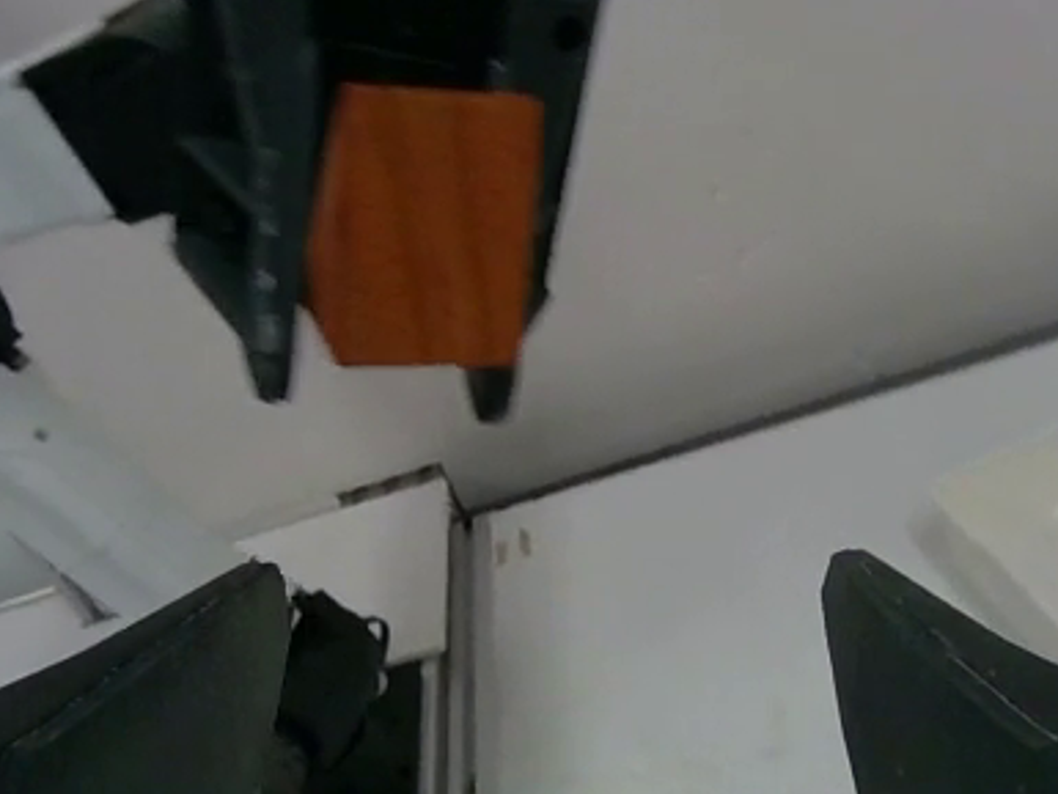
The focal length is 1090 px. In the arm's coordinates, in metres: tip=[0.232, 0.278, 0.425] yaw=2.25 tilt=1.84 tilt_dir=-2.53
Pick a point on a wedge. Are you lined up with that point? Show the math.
Wedge: at (427, 226)
Where the gripper would land, going straight down: below the picture
Offset right in the picture ≈ -0.011 m
Offset up in the picture ≈ 0.044 m
Picture right, in the arm's axes = (cos(yaw), sin(yaw)) = (cos(2.25), sin(2.25)) = (-0.628, 0.778)
Picture up, in the arm's axes = (-sin(yaw), cos(yaw)) = (-0.778, -0.628)
Move = offset right × picture right + offset up × picture up = -0.011 × (-0.628, 0.778) + 0.044 × (-0.778, -0.628) = (-0.027, -0.036) m
Target = tip + move = (0.232, 0.278) + (-0.027, -0.036) = (0.205, 0.242) m
Length of the move = √((-0.027)² + (-0.036)²) = 0.045 m
Lined up (within 0.02 m)? 0.045 ≥ 0.02, so no
